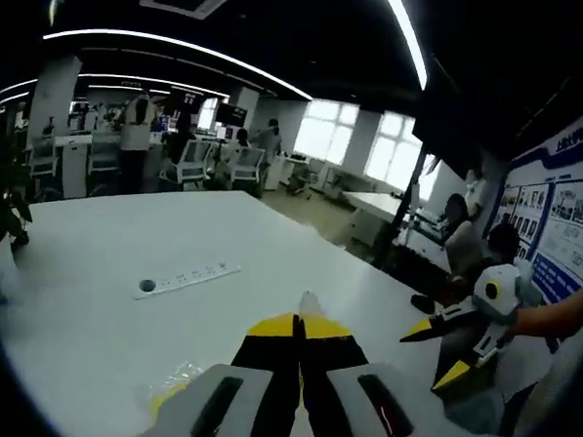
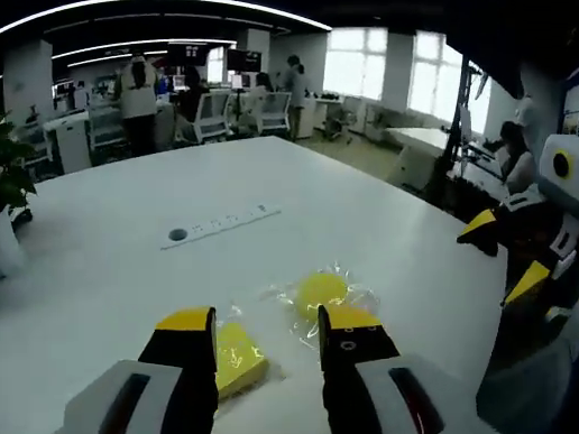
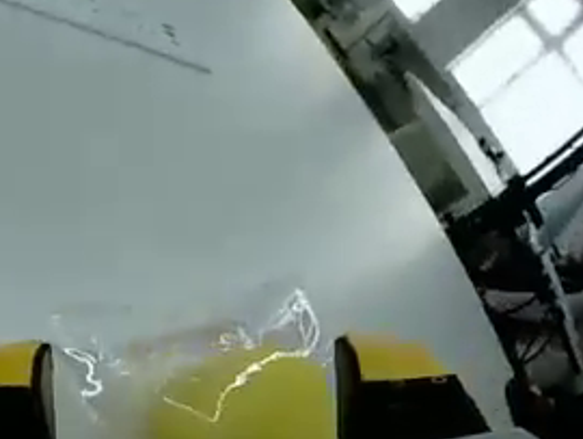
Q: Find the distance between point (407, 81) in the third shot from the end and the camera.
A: Approx. 2.78 m
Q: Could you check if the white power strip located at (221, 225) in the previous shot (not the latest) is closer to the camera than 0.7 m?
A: Yes
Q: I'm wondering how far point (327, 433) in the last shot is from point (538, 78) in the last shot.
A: Approx. 4.99 m
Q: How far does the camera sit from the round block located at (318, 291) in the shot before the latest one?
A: Approx. 0.33 m
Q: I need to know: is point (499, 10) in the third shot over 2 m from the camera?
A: Yes
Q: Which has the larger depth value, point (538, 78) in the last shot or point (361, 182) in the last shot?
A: Point (538, 78) in the last shot
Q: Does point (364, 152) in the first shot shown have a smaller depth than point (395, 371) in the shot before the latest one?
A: No
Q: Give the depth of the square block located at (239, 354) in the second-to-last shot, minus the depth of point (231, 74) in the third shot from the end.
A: -4.38 m
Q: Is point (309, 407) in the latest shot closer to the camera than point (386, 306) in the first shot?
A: Yes
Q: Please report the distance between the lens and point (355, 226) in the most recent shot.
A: Approx. 0.43 m
